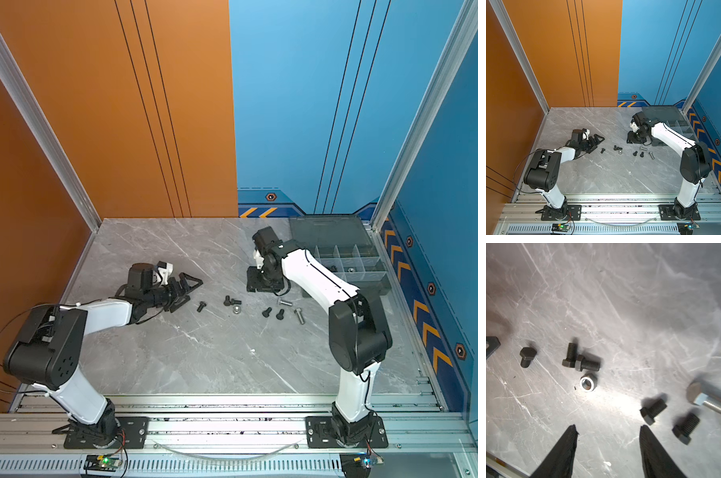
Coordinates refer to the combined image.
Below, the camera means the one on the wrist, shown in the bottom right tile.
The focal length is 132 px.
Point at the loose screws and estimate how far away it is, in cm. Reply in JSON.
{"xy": [652, 412], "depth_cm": 17.5}
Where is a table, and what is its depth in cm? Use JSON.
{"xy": [627, 304], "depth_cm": 17.3}
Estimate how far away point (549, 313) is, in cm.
21.1
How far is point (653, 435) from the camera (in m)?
0.080
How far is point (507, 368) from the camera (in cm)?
26.2
